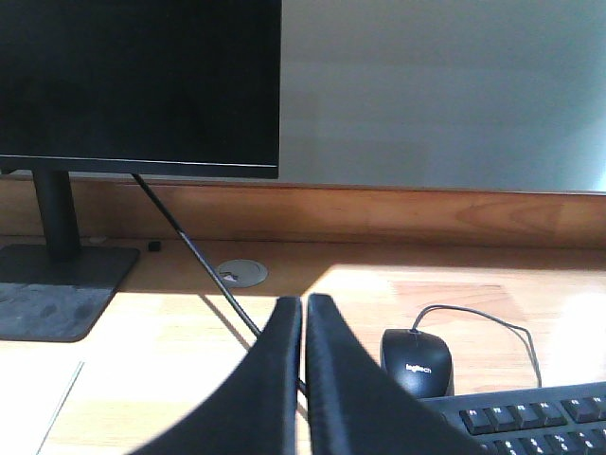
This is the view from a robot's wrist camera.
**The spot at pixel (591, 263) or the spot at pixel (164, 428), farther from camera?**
spot at pixel (591, 263)

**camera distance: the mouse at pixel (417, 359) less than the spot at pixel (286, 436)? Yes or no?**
No

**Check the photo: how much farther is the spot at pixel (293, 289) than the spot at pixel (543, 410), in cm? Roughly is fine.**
22

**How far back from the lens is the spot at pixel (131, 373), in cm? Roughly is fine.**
40

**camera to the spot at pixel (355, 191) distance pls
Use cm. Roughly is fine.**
64

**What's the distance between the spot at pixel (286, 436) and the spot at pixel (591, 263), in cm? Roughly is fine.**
69

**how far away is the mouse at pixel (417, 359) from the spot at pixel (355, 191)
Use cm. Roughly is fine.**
31

